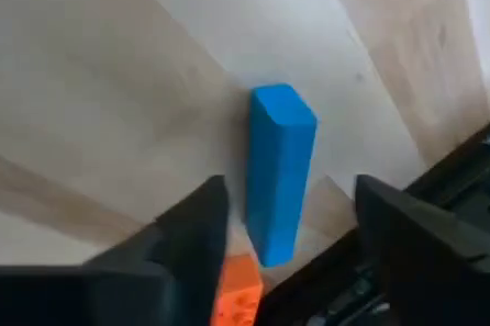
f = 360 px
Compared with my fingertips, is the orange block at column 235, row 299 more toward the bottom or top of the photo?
The orange block at column 235, row 299 is nearer the bottom of the photo than the fingertips.
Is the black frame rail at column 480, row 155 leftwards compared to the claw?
nope
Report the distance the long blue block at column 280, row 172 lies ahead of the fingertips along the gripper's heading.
0.008 m.
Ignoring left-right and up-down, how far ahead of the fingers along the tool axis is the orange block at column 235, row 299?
About 0.035 m, forward only.
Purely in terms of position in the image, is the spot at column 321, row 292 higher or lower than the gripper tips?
In the image, the spot at column 321, row 292 appears lower than the gripper tips.
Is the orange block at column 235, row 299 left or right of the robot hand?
Left, that's it.
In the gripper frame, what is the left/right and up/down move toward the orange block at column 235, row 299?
Move the gripper 0.024 m left and 0.079 m down.
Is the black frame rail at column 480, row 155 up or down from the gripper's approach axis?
Shift down.
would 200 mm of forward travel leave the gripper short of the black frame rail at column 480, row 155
nope
